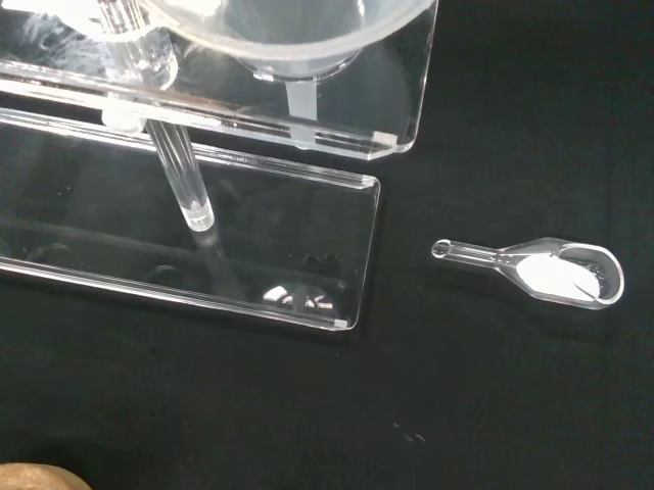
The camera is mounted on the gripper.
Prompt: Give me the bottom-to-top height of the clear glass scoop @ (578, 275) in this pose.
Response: approx. 0.6 inches

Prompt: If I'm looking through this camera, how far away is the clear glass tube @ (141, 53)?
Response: approx. 7.3 inches

